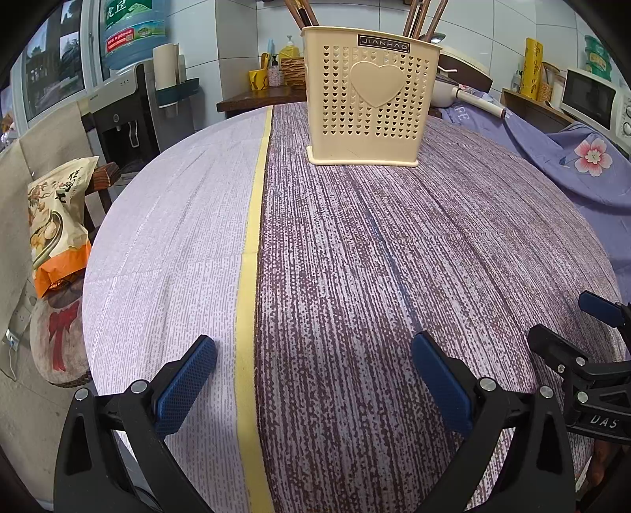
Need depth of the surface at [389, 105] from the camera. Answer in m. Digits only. 0.201
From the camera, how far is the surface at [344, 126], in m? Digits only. 0.220
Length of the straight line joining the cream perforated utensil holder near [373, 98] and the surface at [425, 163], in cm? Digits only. 11.6
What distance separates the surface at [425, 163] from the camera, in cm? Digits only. 26.6
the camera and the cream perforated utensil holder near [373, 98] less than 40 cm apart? yes
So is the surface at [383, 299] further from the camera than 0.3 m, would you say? no
